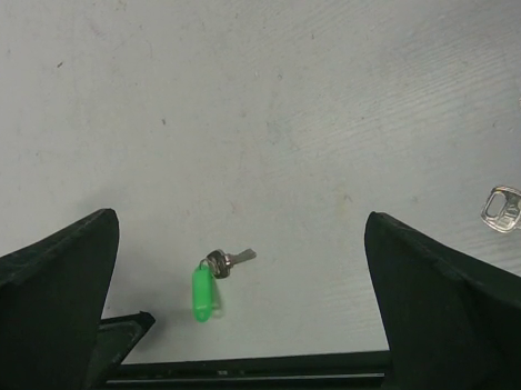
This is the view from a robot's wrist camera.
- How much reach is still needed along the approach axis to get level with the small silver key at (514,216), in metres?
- 0.052 metres.
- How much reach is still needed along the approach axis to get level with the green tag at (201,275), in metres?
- 0.094 metres.
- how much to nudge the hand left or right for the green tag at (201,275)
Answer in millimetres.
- 40 millimetres to the left.
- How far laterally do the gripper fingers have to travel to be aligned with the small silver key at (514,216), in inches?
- 5.9 inches to the right.
